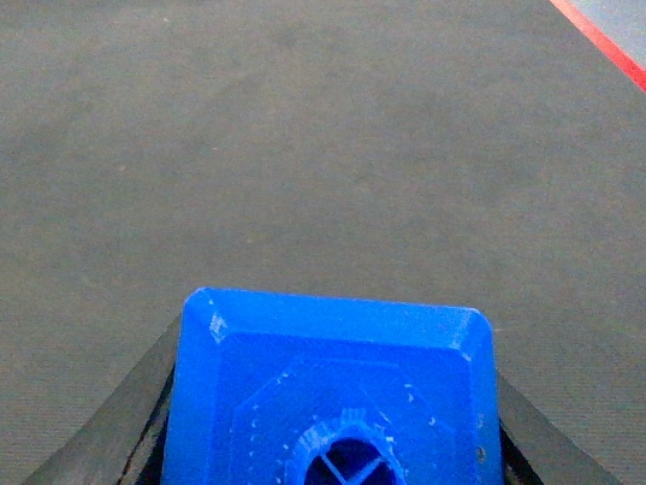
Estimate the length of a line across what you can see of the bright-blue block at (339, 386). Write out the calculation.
Physical size: about 4.5 cm
Endpoints: (172, 386), (496, 386)
Size in pixels = 496 - 172 = 324 px
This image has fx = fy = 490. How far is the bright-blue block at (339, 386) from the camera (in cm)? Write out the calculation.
Depth = focal length * physical size / size in pixels = 490 * 4.5 / 324 = 6.8 cm
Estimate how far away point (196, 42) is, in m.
0.75
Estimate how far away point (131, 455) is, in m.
0.06
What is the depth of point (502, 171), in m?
0.48
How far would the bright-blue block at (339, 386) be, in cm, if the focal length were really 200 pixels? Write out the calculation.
Depth = focal length * physical size / size in pixels = 200 * 4.5 / 324 = 2.8 cm
